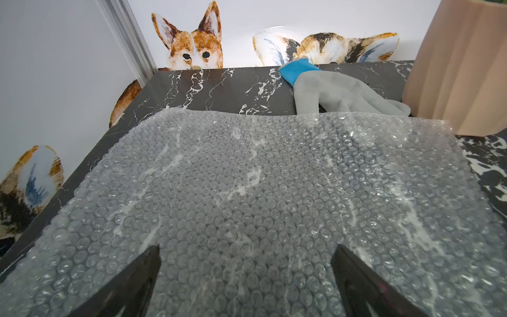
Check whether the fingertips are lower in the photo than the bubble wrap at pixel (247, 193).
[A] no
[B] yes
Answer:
[B]
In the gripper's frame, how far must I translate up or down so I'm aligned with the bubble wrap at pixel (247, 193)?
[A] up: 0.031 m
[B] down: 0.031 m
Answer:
[B]
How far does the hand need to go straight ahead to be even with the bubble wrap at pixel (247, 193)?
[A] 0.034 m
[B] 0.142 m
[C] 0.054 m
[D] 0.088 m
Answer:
[D]
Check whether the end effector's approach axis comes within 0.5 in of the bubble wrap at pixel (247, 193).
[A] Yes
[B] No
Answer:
[B]
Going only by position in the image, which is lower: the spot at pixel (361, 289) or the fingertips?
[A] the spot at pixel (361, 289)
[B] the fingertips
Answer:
[A]
